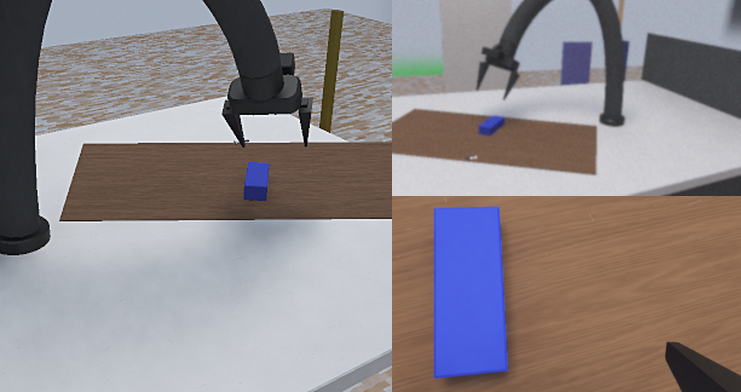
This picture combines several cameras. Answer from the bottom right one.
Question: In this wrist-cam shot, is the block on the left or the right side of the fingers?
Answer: left

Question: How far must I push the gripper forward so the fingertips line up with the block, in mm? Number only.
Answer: 70

